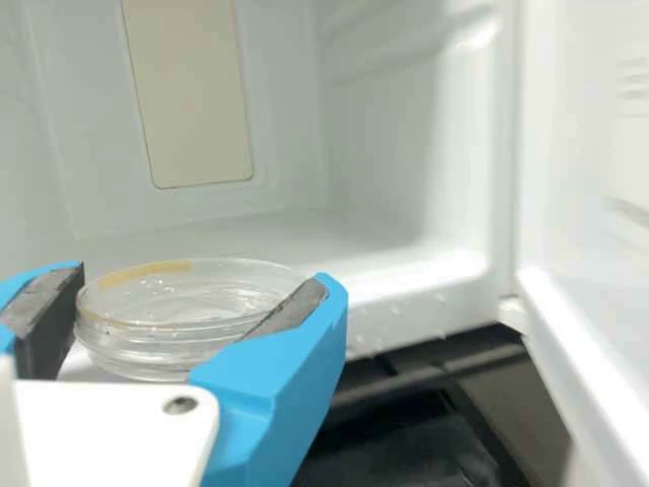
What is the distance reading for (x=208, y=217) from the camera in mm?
459

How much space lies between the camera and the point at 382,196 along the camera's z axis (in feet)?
1.255

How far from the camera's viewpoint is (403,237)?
0.351m

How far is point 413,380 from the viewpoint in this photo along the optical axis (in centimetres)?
24.9

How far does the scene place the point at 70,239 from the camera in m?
0.415

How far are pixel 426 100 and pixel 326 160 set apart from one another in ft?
0.627

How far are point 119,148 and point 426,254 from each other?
0.967 feet

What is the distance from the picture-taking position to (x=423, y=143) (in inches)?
12.40

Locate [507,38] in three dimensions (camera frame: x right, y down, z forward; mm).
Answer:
(95, -106, 237)

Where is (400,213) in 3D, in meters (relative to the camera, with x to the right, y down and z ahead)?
(0.060, -0.023, 0.358)

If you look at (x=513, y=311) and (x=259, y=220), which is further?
(x=259, y=220)

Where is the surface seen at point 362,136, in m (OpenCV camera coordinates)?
(0.034, -0.093, 0.401)

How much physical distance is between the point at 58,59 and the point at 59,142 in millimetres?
70

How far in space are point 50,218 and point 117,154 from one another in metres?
0.080

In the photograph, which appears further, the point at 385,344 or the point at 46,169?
the point at 46,169

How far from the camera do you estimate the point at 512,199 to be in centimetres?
26.1

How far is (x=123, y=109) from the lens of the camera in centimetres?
41.3

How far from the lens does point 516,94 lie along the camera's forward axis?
0.798 ft

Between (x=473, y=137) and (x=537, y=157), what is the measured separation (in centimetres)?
3.7

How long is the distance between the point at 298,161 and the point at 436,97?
0.688 ft
